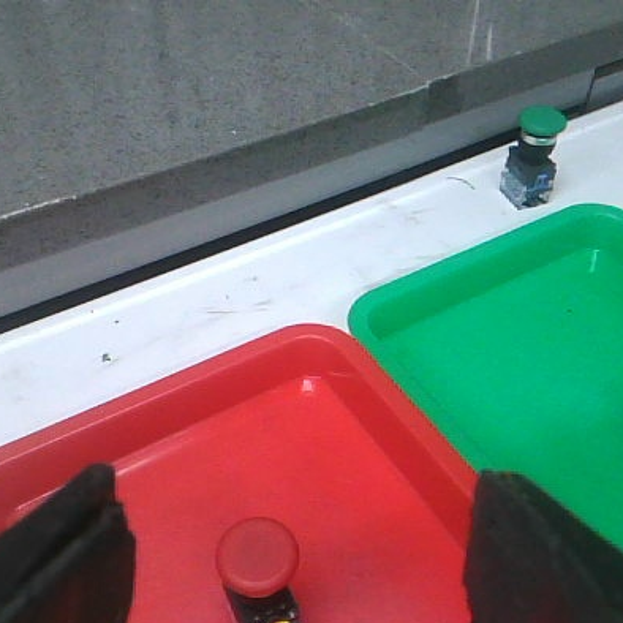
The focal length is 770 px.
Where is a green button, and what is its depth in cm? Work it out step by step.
Pixel: (538, 119)
Opposite edges: (521, 121), (566, 121)
Span in the image = 566 - 521 = 45 px
True span ≈ 3.7 cm
Distance = focal length * true span / span in the image = 770 * 3.7 / 45 = 63.3 cm
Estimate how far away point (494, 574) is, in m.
0.10
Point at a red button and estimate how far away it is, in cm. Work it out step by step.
Pixel: (256, 552)
Opposite edges: (217, 557), (298, 557)
Span in the image = 298 - 217 = 81 px
True span ≈ 3.7 cm
Distance = focal length * true span / span in the image = 770 * 3.7 / 81 = 35.2 cm
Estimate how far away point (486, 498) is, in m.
0.11
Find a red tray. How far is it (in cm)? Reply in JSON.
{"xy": [285, 427], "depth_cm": 49.9}
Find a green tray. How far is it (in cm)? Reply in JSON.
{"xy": [573, 348], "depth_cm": 55.0}
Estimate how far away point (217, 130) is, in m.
0.57
